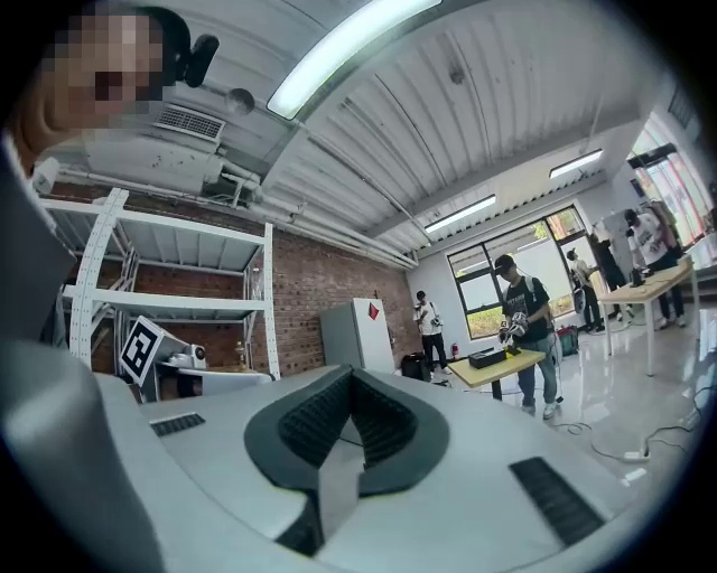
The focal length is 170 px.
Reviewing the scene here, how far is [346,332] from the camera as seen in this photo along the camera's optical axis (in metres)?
1.604

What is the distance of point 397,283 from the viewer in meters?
3.870

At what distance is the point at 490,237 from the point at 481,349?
103.46 inches

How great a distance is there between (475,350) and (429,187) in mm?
3549

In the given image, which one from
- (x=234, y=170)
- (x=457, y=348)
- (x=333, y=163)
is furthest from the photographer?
(x=457, y=348)

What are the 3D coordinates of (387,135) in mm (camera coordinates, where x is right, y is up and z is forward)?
(338, 1501, 1336)

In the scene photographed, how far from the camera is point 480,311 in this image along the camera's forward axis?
339.7 cm

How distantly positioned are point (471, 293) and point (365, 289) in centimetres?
272.3

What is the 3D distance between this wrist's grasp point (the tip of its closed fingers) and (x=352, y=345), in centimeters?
152.2

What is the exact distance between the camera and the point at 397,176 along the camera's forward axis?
1.876 m

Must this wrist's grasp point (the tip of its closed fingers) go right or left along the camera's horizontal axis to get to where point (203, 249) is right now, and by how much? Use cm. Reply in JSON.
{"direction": "left", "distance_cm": 101.6}

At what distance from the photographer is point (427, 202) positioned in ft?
7.423

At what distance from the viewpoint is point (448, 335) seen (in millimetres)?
3653

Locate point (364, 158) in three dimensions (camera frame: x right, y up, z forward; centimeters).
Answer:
(12.5, 139.5, 157.8)

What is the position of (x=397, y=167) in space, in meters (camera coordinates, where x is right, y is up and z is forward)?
(0.525, 1.425, 1.739)

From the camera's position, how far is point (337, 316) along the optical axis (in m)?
1.703

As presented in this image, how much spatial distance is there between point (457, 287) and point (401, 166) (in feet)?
10.528

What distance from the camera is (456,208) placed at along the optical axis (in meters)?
2.667

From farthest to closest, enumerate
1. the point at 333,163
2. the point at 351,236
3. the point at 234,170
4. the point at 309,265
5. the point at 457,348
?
the point at 457,348 > the point at 351,236 > the point at 309,265 > the point at 333,163 > the point at 234,170

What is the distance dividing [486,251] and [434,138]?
3.151 metres

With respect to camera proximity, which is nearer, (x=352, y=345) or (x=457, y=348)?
(x=352, y=345)

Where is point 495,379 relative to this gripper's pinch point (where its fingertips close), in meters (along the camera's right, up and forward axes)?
(0.893, -0.532, 0.675)

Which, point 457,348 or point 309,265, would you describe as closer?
point 309,265

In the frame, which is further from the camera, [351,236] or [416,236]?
[416,236]

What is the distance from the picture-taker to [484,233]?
334.9 centimetres

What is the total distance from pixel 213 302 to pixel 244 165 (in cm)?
151.4

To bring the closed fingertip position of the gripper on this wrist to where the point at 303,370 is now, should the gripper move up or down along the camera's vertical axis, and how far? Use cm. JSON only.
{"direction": "down", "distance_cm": 83.0}
